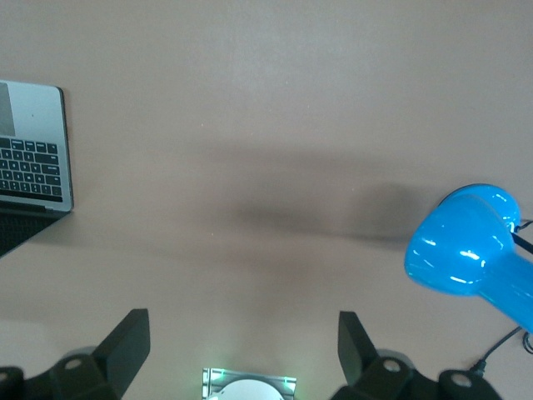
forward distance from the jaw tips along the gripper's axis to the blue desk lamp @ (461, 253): 14.0 cm
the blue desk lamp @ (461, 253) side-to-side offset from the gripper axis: right: 19.7 cm
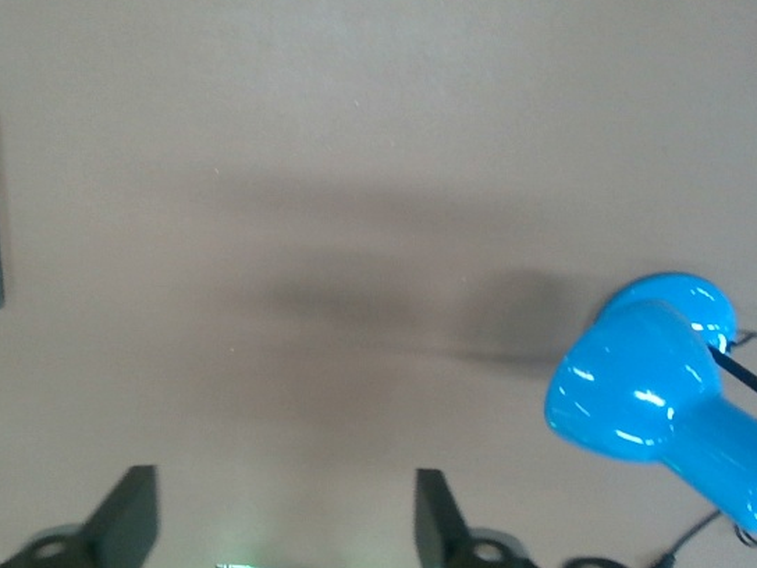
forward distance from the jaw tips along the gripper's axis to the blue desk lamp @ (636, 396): 15.2 cm
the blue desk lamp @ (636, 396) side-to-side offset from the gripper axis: right: 19.7 cm
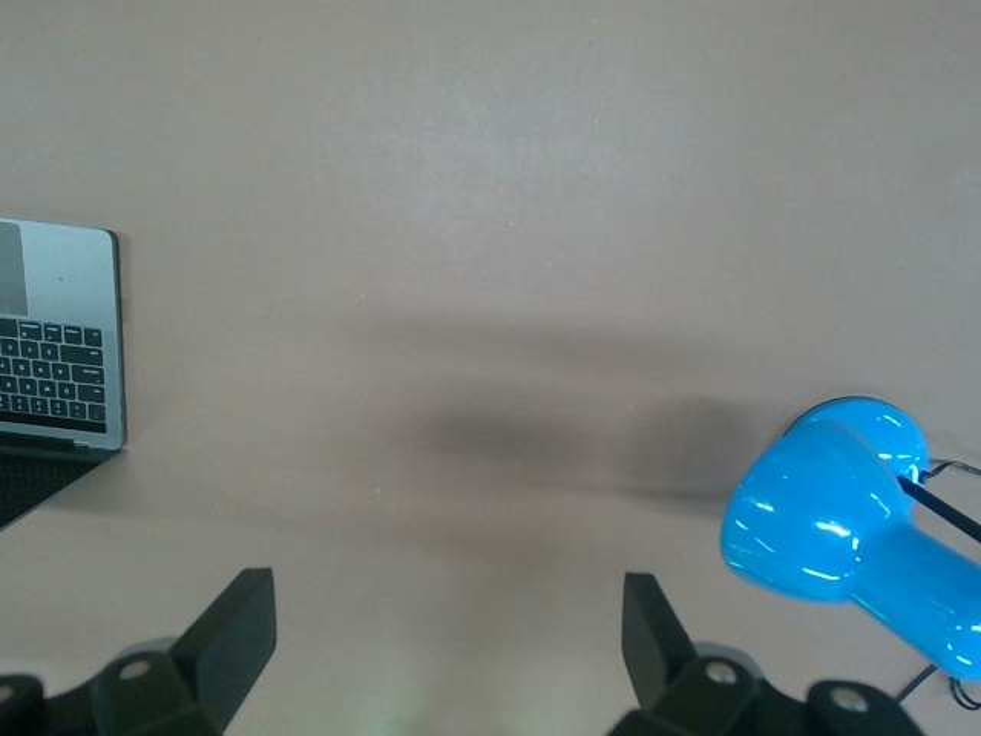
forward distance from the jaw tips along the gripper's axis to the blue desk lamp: 15.1 cm
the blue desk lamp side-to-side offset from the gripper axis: right: 18.9 cm
